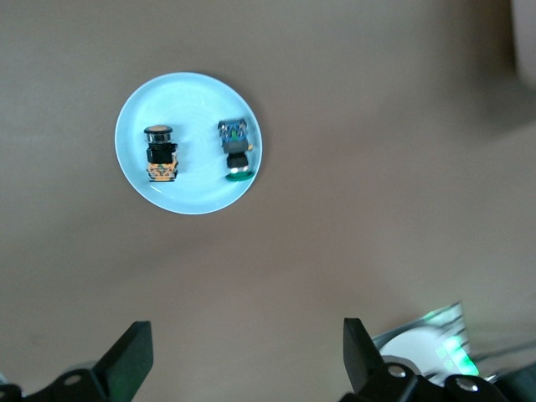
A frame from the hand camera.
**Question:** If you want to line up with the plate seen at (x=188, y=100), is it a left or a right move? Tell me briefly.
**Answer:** Looks like left.

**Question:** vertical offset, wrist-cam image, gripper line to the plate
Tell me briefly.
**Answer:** About 171 mm up.

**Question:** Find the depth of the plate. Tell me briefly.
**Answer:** 409 mm from the camera.

